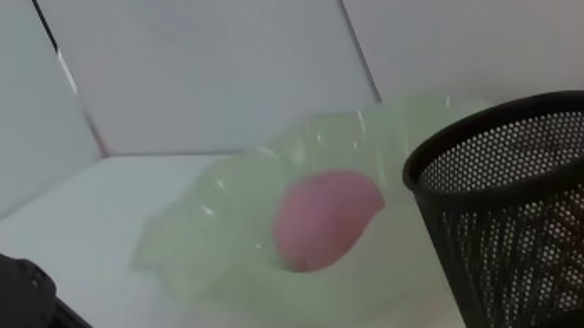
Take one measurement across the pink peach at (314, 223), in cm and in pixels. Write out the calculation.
True size ~ 6.6 cm
Opposite edges: (281, 257), (364, 174)
Size in the image = sqrt((364 - 281)**2 + (257 - 174)**2) = 117 px
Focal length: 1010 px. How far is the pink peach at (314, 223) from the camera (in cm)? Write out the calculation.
Distance = focal length * true size / size in the image = 1010 * 6.6 / 117 = 57.0 cm
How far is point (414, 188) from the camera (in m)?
0.364
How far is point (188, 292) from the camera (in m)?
0.512
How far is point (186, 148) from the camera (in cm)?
90.8
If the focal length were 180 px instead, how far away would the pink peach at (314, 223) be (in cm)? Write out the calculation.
Distance = focal length * true size / size in the image = 180 * 6.6 / 117 = 10.2 cm
